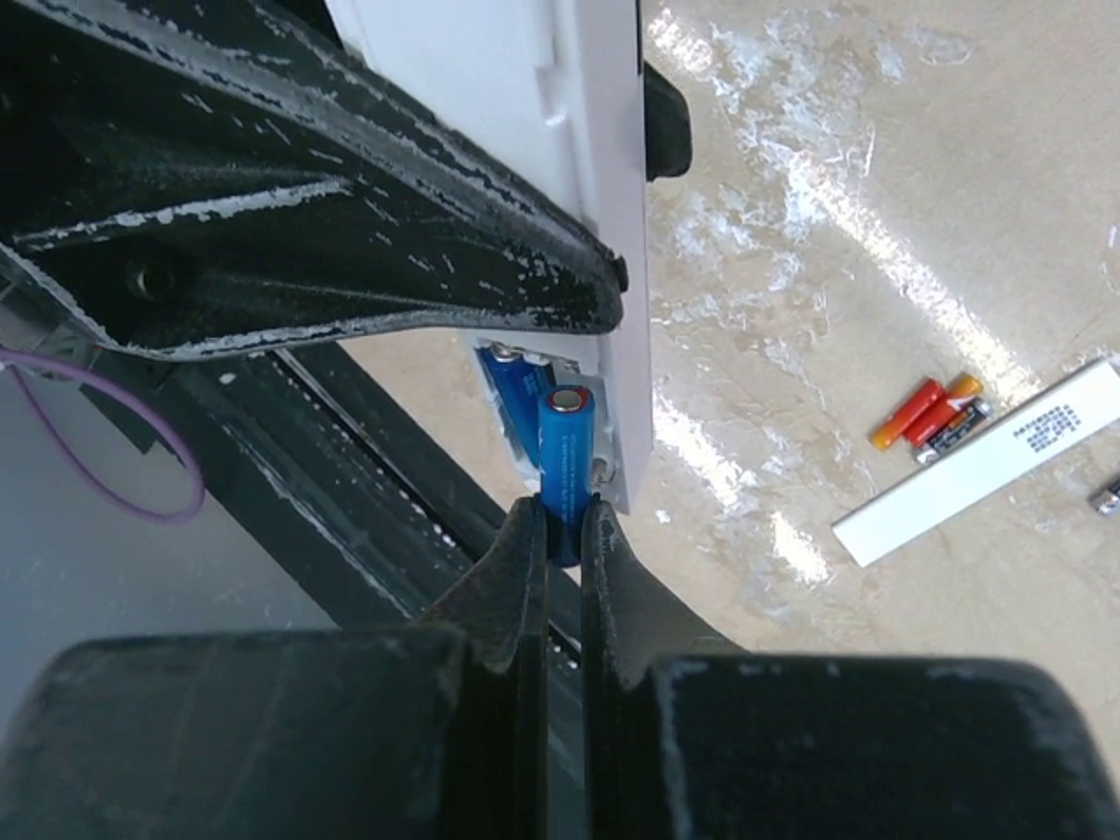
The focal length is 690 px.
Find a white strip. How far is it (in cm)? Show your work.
Position in the image: (1078, 406)
Edge pixels: (970, 443), (997, 489)
Span in the image = sqrt((997 - 970)^2 + (489 - 443)^2) = 53 px
Real span ≈ 2.7 cm
Depth = focal length * real span / span in the image = 690 * 2.7 / 53 = 35.2 cm
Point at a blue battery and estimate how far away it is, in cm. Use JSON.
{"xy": [569, 403], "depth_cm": 12.3}
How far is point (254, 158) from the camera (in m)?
0.085
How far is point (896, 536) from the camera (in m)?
0.366
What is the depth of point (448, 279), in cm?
9.2
